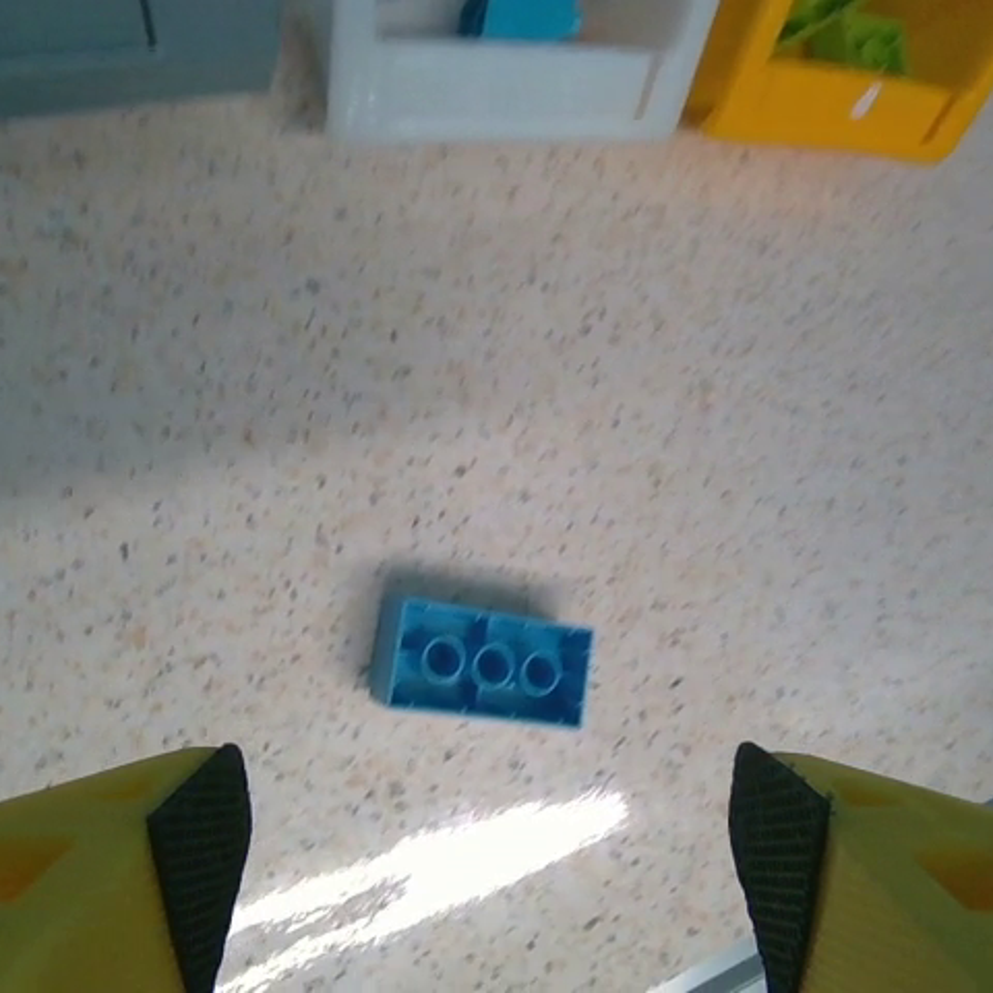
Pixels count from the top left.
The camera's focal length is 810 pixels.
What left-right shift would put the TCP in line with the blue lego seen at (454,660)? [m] left 0.01
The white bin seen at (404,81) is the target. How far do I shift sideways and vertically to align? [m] left 0.03 / up 0.07
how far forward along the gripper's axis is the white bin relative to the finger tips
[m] 0.18
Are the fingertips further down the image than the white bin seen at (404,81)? yes
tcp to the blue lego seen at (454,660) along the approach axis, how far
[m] 0.12
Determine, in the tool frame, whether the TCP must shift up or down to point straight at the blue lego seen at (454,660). down
